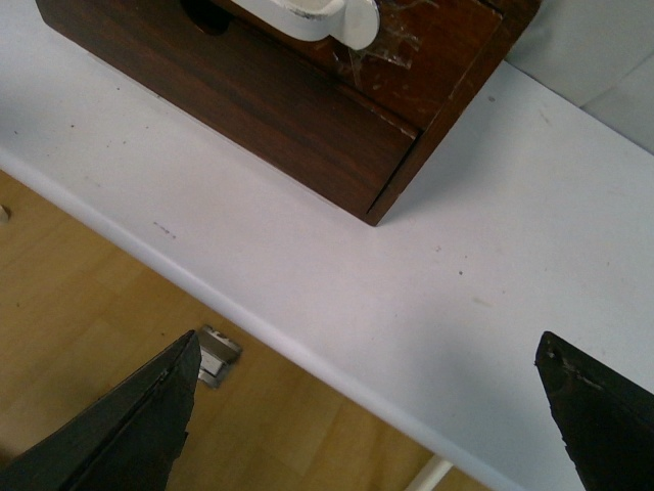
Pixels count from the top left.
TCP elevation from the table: 19.8 cm.
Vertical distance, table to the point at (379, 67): 14.1 cm.
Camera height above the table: 29.2 cm.
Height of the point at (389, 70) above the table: 14.3 cm.
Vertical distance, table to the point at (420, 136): 11.3 cm.
